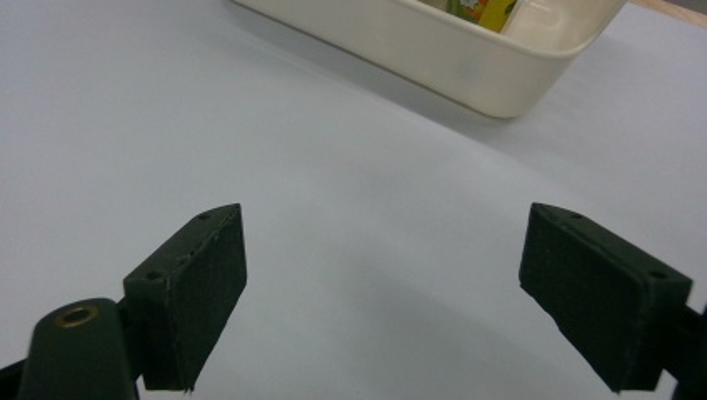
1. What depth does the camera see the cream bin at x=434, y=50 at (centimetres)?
17.3 cm
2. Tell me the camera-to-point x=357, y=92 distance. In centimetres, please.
20.0 cm
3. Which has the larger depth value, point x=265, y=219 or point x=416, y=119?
Point x=416, y=119
